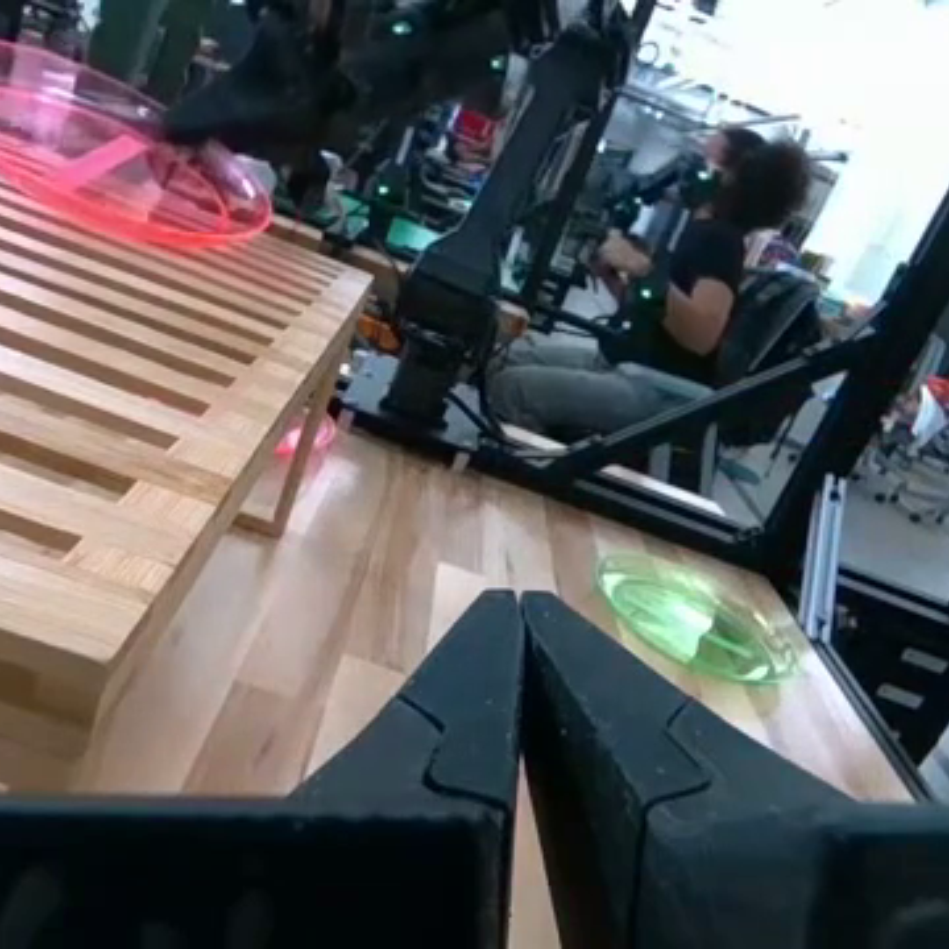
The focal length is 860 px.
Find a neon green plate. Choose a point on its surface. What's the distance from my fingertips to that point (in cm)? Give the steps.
Where the fingertips would meet: at (527, 630), depth ≈ 11.0 cm
Neon green plate: at (710, 631), depth ≈ 65.3 cm
Ahead = object depth - fingertip depth = 65.3 - 11.0 = 54.3 cm
Right of the fingertips ≈ 19.1 cm
Down from the fingertips ≈ 9.6 cm
Distance = sqrt(ahead^2 + right^2 + down^2) = sqrt(54.3^2 + 19.1^2 + 9.6^2) = 58.4 cm
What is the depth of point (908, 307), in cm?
75.4
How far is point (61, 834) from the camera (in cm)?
3.4
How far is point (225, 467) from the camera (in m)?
0.208
